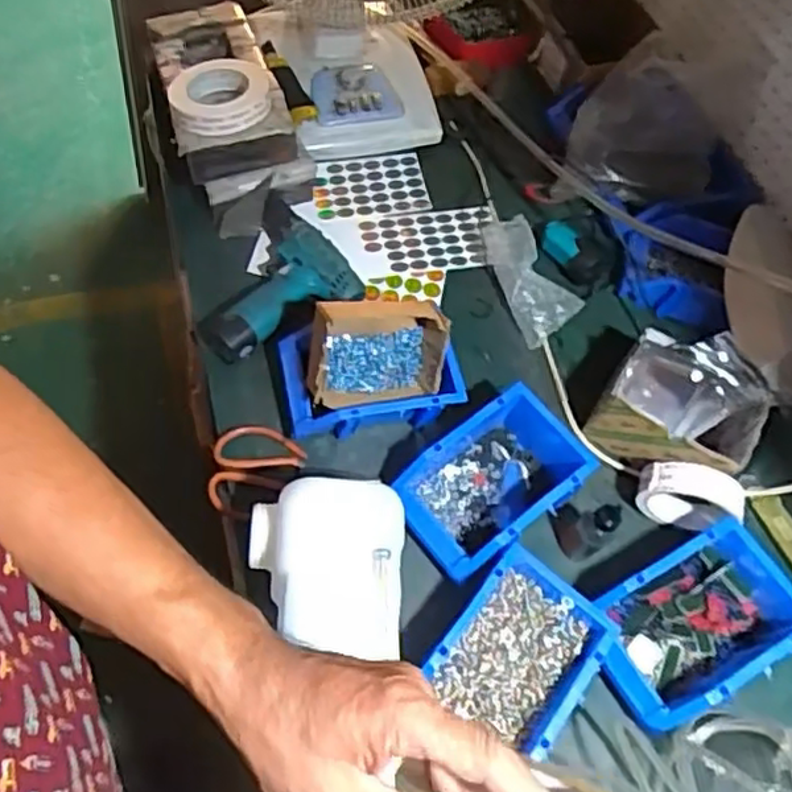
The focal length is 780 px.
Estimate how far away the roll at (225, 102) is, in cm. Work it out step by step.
Edge pixels: (167, 97), (270, 97)
Actual size: about 13.0 cm
Apparent size = 270 - 167 = 103 px
Distance = focal length * actual size / apparent size = 780 * 13.0 / 103 = 98.4 cm
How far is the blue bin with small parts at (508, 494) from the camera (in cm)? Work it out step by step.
Edge pixels: (417, 542), (564, 426)
Actual size: about 19.5 cm
Apparent size = sqrt((564 - 417)^2 + (542 - 426)^2) = 187 px
Distance = focal length * actual size / apparent size = 780 * 19.5 / 187 = 81.3 cm
